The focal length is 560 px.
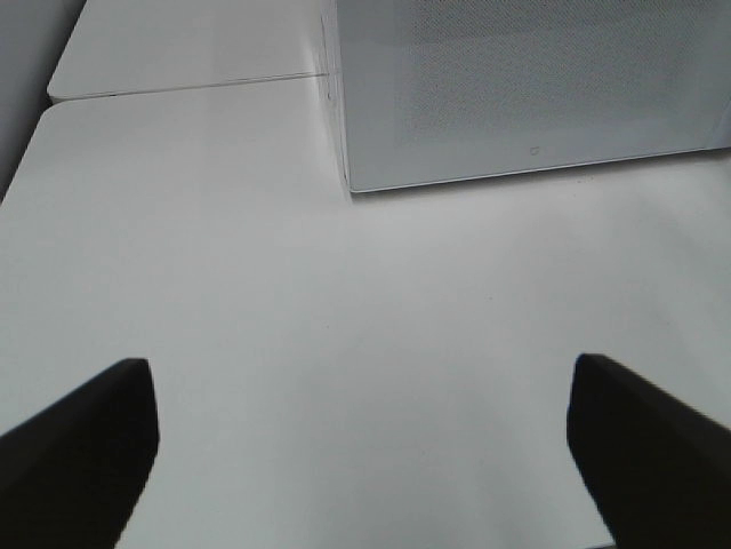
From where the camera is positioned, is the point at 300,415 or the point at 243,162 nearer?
the point at 300,415

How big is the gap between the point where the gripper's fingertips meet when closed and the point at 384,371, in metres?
0.29

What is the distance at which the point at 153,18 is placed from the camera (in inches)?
32.39

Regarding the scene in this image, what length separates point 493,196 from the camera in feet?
1.71

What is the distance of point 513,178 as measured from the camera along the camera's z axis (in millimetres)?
535

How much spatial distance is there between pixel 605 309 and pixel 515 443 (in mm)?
133

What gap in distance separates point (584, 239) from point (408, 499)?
26.1 centimetres

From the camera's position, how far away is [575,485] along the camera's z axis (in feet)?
1.13

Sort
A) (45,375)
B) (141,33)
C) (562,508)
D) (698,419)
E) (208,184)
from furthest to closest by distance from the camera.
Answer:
(141,33) > (208,184) > (45,375) > (562,508) > (698,419)

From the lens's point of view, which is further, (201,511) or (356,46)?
(356,46)

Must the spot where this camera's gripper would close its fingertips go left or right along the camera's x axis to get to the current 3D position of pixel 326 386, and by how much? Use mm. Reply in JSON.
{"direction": "left", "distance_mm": 26}

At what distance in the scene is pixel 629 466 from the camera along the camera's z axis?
0.10 meters

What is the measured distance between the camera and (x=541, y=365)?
0.40m

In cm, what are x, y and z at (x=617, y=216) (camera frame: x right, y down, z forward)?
(22.1, -2.9, 49.3)

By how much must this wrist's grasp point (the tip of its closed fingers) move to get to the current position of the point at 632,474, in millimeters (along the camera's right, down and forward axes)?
(46, 7, -23)

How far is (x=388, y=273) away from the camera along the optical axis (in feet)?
1.54

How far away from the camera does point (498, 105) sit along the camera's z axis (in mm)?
460

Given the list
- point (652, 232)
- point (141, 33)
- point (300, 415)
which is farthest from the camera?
point (141, 33)

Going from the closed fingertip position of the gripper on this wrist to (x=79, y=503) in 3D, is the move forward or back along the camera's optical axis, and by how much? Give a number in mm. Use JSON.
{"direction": "back", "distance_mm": 30}

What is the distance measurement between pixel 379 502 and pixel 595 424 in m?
0.27

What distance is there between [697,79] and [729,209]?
0.12 m

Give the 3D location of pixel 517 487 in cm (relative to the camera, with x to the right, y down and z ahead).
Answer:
(9.4, 14.5, 34.6)

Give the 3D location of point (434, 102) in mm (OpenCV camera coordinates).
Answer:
(57, -117, 448)

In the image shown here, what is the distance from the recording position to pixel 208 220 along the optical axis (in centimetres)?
52.7

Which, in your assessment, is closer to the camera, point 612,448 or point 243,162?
point 612,448

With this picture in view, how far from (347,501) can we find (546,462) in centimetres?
12.6

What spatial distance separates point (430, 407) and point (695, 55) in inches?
13.44
